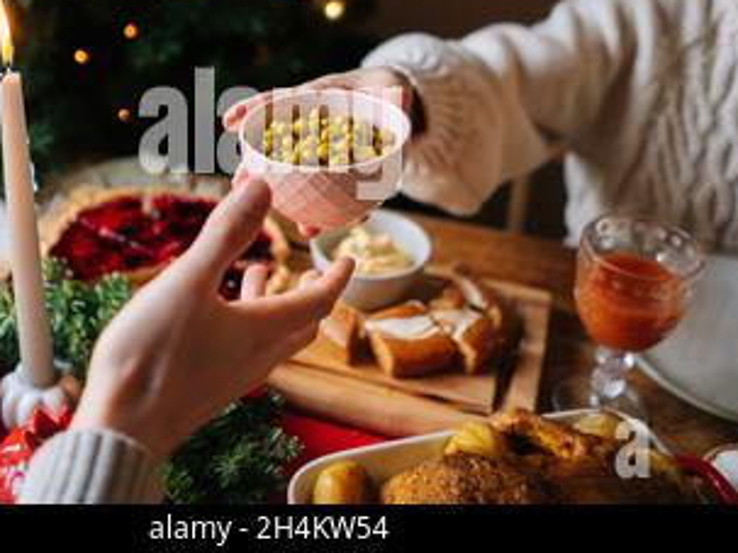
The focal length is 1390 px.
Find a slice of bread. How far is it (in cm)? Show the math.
Location: (410, 342)
Edges: (366, 322), (451, 361)
Span in pixels = √((451 - 366)² + (361 - 322)²) = 94 px
Real span ≈ 7.0 cm
Distance from the camera = focal length · real span / span in pixels = 1390 · 7.0 / 94 = 103.5 cm
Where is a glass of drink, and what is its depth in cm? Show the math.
Location: (627, 303)
Edges: (597, 408), (651, 220)
Span in pixels = √((651 - 597)² + (408 - 220)²) = 196 px
Real span ≈ 14.2 cm
Distance from the camera = focal length · real span / span in pixels = 1390 · 14.2 / 196 = 100.7 cm
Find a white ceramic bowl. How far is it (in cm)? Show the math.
Location: (405, 454)
Edges: (293, 478), (653, 434)
Span in pixels = √((653 - 293)² + (478 - 434)²) = 363 px
Real span ≈ 23.7 cm
Distance from the camera = focal length · real span / span in pixels = 1390 · 23.7 / 363 = 90.8 cm
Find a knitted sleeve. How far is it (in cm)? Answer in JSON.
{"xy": [537, 81], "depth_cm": 126.3}
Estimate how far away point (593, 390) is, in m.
1.057
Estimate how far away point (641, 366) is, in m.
1.061
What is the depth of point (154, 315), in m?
0.713
